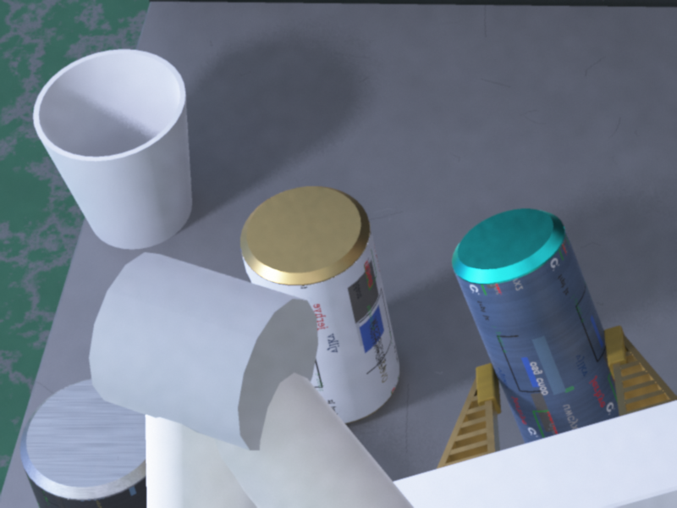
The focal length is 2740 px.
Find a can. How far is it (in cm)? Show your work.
Location: (536, 322)
Endpoints: (484, 343), (592, 302)
Apparent size = √((592 − 484)² + (343 − 302)²) = 116 px
True size ≈ 5.2 cm
Depth = focal length × true size ÷ apparent size = 2740 × 5.2 ÷ 116 = 122.8 cm
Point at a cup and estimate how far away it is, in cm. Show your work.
Location: (114, 123)
Endpoints: (82, 59), (180, 229)
Apparent size = √((180 − 82)² + (229 − 59)²) = 196 px
True size ≈ 11.0 cm
Depth = focal length × true size ÷ apparent size = 2740 × 11.0 ÷ 196 = 153.8 cm
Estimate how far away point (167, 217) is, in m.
1.532
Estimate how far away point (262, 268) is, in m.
1.359
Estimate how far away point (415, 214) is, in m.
1.532
